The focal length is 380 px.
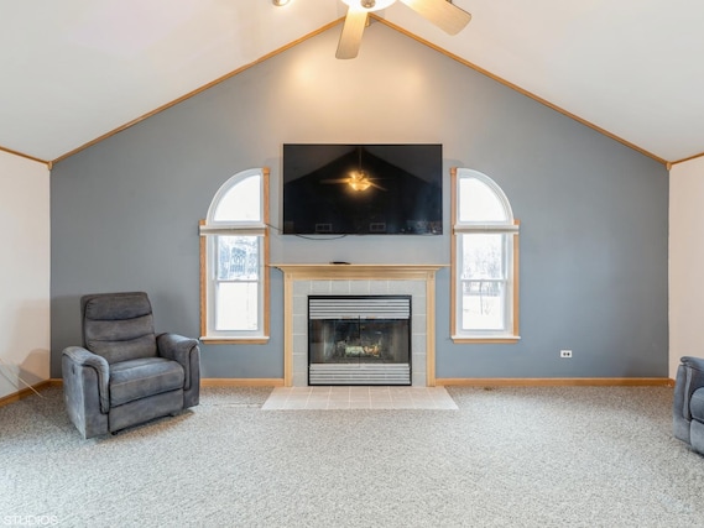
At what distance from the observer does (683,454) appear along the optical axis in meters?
2.71

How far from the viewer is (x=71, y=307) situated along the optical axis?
14.1ft

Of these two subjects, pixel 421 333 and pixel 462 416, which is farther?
pixel 421 333

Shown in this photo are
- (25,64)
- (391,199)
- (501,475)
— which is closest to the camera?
(501,475)

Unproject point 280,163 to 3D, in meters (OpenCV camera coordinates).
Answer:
(-0.80, -1.12, 4.28)

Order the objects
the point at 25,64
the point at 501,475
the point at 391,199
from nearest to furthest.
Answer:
1. the point at 501,475
2. the point at 25,64
3. the point at 391,199

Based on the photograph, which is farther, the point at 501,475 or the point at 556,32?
the point at 556,32

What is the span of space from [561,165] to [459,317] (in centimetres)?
205

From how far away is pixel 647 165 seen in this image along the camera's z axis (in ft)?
13.9

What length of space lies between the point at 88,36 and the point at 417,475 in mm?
4014

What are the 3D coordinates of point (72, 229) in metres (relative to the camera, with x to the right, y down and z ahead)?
(-3.12, -0.39, 4.29)

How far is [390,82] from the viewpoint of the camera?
4259mm

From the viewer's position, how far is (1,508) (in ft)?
7.02

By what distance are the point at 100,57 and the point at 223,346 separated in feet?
9.62

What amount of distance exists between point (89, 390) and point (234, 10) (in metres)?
3.41

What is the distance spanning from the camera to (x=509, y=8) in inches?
127

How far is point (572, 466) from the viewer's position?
2.56m

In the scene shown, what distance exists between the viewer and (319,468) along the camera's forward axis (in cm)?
255

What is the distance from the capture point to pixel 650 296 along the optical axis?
14.0ft

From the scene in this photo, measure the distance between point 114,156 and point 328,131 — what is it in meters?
2.40

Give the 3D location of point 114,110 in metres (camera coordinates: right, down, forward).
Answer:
(-2.43, -1.57, 3.92)

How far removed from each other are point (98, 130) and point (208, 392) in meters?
3.04

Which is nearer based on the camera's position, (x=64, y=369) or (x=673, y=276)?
(x=64, y=369)
